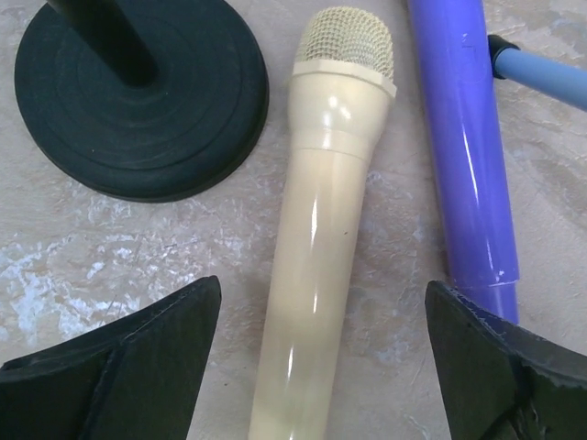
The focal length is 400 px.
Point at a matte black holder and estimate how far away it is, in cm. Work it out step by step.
Position in the image: (143, 82)
Edge pixels: (17, 101), (268, 101)
Apparent size = 268 - 17 = 251 px
Real size ≈ 10.8 cm
Distance from the camera = focal length · real size / apparent size = 400 · 10.8 / 251 = 17.2 cm
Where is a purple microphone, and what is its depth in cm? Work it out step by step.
Position in the image: (448, 20)
Edge pixels: (434, 165), (503, 155)
Apparent size = √((503 - 434)² + (165 - 155)²) = 70 px
Real size ≈ 3.1 cm
Distance from the camera = focal length · real size / apparent size = 400 · 3.1 / 70 = 17.7 cm
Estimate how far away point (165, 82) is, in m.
0.173
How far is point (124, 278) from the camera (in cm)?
18.1
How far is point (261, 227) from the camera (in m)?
0.192
